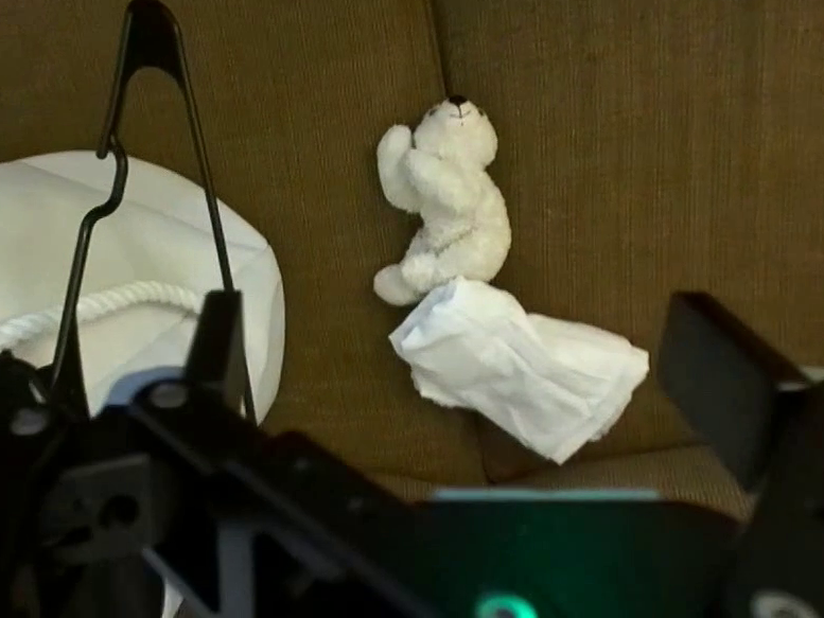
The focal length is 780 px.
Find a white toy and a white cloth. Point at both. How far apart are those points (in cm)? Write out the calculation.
White toy: at (435, 158), depth ≈ 64.6 cm
White cloth: at (543, 372), depth ≈ 65.7 cm
Offset across the image ≈ 20.3 cm
Depth offset = 65.7 - 64.6 = 1.1 cm
Straight-line distance = √(offset across the image² + depth offset²) = √(20.3² + 1.1²) = 20.3 cm
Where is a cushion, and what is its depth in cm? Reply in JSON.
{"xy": [703, 6], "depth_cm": 60.8}
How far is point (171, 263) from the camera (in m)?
0.611
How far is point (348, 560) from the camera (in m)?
0.078
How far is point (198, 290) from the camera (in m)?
0.608
